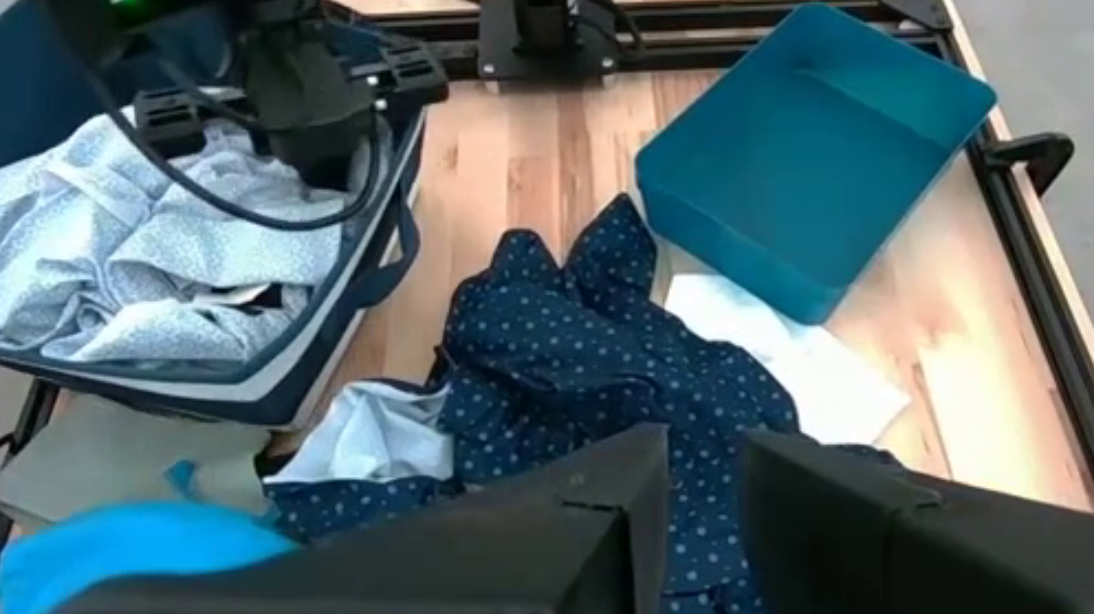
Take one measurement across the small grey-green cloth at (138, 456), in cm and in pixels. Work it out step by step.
Physical span: about 16.8 cm
Opposite edges: (10, 464), (260, 450)
Span in pixels = sqrt((260 - 10)^2 + (464 - 450)^2) = 250 px
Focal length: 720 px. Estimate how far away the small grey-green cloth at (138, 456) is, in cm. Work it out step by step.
Depth = focal length * physical span / span in pixels = 720 * 16.8 / 250 = 48.4 cm
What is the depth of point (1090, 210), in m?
1.709
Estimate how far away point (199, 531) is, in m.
0.390
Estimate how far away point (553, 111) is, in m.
0.651
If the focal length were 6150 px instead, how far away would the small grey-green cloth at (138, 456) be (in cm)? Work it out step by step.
Depth = focal length * physical span / span in pixels = 6150 * 16.8 / 250 = 413.3 cm
